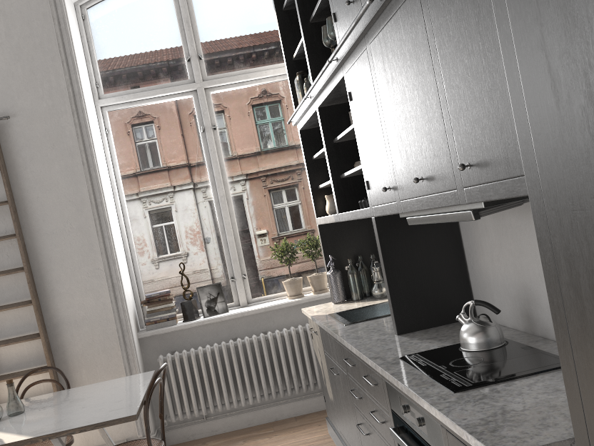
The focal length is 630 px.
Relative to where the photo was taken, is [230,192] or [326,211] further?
[230,192]

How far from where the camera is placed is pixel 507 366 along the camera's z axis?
217 centimetres

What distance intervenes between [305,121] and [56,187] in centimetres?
199

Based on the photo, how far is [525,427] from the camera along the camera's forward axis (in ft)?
5.35

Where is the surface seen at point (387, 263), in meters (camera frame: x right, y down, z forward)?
(0.43, 0.19, 3.06)

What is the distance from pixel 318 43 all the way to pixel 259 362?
2519 mm

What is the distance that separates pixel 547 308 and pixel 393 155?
83 cm

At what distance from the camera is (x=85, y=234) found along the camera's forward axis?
4780 millimetres

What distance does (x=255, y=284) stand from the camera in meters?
5.45

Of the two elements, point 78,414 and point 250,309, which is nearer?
point 78,414

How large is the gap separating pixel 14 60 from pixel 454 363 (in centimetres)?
403

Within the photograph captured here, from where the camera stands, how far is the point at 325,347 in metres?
4.05

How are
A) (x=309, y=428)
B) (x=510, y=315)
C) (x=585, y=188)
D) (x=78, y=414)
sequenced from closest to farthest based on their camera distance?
(x=585, y=188) → (x=510, y=315) → (x=78, y=414) → (x=309, y=428)

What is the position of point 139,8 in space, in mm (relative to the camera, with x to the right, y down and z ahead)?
(-1339, -1823, 5384)

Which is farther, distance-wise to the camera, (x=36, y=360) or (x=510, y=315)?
(x=36, y=360)

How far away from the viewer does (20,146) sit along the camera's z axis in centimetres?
473

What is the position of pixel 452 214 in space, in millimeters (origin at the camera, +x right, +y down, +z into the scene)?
(523, -27, 2148)

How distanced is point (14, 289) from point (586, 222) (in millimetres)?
4526

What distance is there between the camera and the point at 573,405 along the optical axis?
3.83ft

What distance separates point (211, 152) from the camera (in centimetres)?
539

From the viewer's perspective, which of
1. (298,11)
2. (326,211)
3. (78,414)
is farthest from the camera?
(326,211)

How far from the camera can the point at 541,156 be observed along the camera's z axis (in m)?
1.12

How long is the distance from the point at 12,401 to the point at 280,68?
3.37 meters
